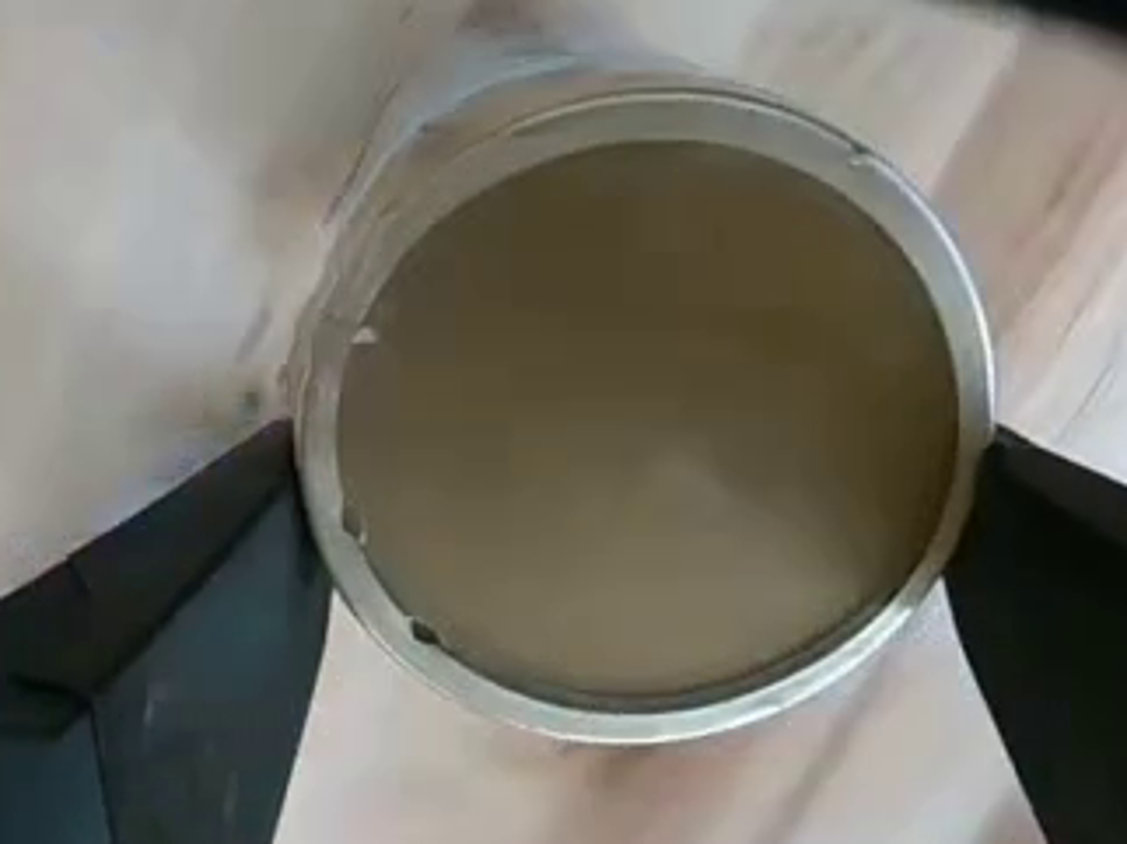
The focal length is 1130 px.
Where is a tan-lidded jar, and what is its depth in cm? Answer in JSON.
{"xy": [642, 432], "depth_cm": 9.7}
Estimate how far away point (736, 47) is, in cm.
19.6
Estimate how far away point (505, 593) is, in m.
0.098
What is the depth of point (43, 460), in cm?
21.0
